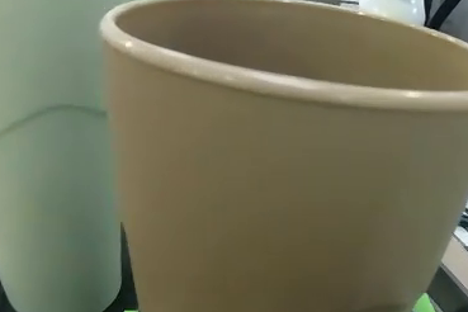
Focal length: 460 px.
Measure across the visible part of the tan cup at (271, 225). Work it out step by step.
Real size: about 5.9 cm
Edge pixels: (123, 225), (455, 225)
Size in the image = 455 - 123 = 332 px
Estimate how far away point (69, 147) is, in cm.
15.3
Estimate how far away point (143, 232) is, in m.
0.075
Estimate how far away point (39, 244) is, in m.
0.163
